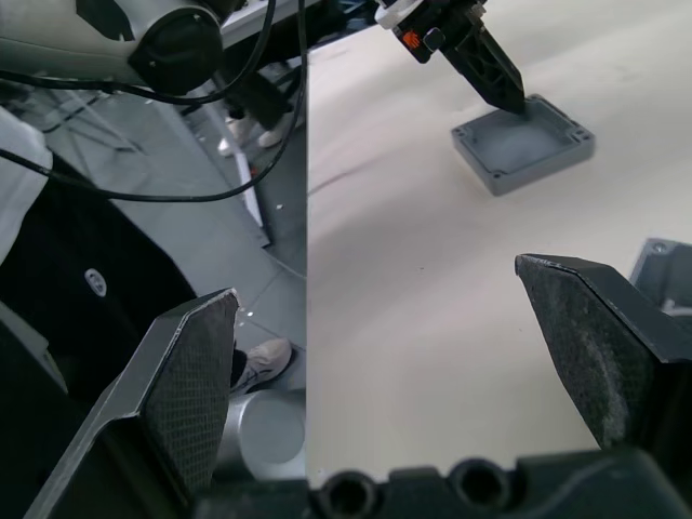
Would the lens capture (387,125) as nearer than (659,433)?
No

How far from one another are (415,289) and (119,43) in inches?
9.53

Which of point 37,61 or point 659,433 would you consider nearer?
point 659,433

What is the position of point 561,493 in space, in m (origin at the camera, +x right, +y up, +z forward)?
(0.024, -0.026, 0.046)

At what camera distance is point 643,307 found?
68 mm

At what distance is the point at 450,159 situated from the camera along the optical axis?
0.329 m

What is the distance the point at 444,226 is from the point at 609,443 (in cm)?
22.3

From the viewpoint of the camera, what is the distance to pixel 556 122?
0.307 m

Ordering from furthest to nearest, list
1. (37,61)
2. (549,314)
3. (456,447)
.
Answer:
(37,61) → (456,447) → (549,314)

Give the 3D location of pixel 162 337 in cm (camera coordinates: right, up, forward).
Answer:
(-3.2, -1.4, 7.3)

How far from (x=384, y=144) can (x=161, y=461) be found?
34.1cm

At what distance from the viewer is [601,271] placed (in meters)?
0.078

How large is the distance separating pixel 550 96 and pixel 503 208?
0.455ft

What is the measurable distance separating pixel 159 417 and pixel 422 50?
304mm

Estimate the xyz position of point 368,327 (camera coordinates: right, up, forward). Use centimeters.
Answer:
(1.3, -4.2, 25.1)

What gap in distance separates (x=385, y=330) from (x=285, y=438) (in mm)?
215

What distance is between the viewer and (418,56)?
305 mm

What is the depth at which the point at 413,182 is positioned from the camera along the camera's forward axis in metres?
0.325

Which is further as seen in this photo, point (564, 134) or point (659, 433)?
point (564, 134)

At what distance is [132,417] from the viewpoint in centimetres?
5.9

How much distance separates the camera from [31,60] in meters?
0.252

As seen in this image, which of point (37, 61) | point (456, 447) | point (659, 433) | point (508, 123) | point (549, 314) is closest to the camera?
point (659, 433)

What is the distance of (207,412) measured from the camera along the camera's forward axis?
0.078 metres
